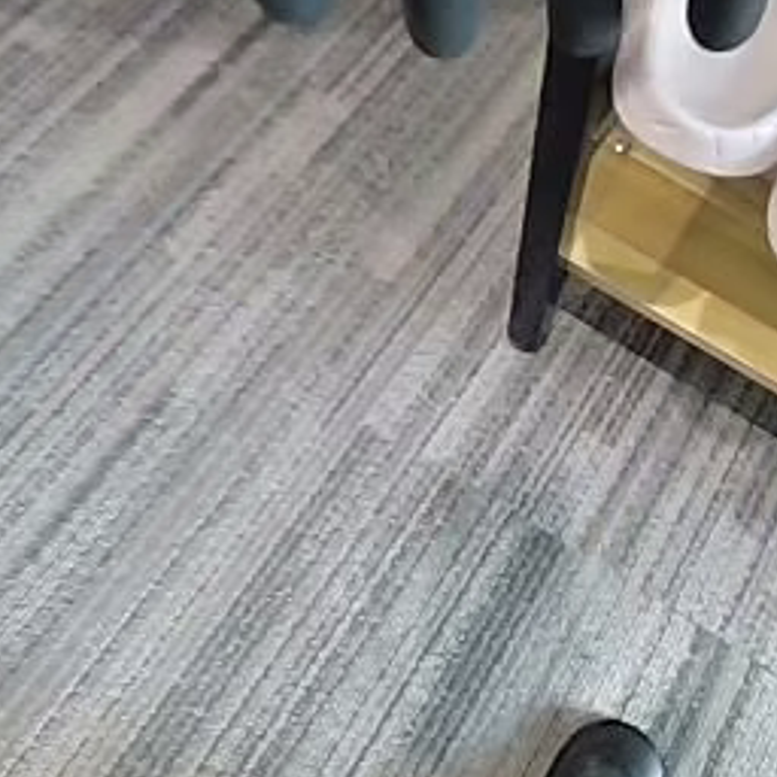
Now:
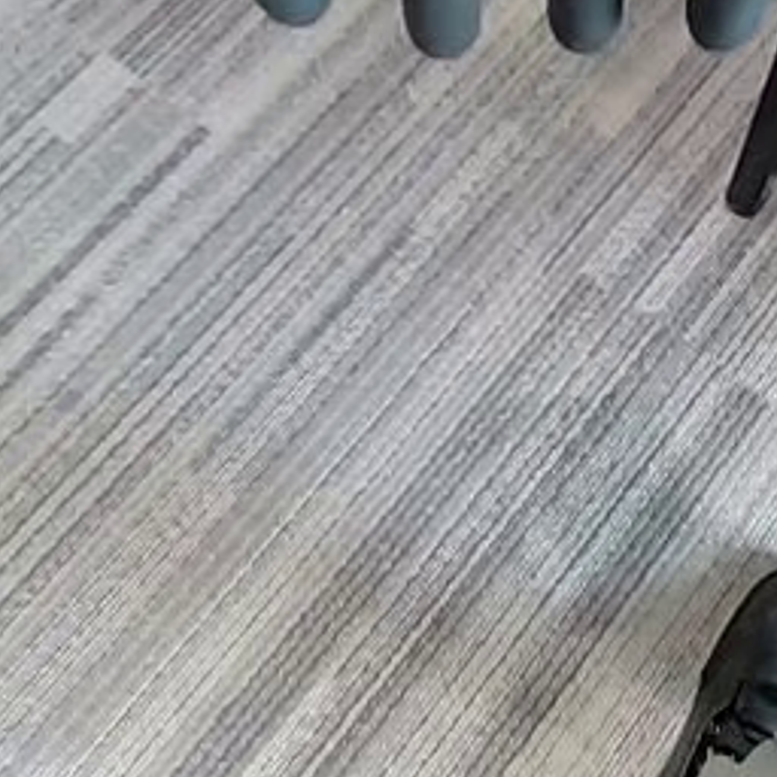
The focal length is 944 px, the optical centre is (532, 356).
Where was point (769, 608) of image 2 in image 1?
[576, 774]
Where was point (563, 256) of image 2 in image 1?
[342, 408]
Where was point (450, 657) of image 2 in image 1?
out of view
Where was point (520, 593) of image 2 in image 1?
out of view
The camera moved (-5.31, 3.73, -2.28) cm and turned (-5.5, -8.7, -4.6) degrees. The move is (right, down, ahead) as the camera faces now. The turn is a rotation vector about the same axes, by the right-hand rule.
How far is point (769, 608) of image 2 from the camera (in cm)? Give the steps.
Same point in image 1: (576, 774)
Lens distortion: small
Corrected for the turn = (576, 774) rotated by (5.5, 8.7, 4.6) degrees = (688, 683)
Shift in x = 688 - 769 = -81 px
Pixels from centre = 688 - 532 = 156 px
Depth = (focal length × move right - pixels from centre × move ahead) / shift = (944 × (-5.31) - 156 × (-2.28)) / (-81) = (-5012.64 - (-355.68)) / (-81) = -4656.96 / (-81) = 57.5 cm
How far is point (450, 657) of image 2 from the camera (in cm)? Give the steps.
Same point in image 1: out of view, so can't triangulate
Depth by eye ≈ 57.9 cm
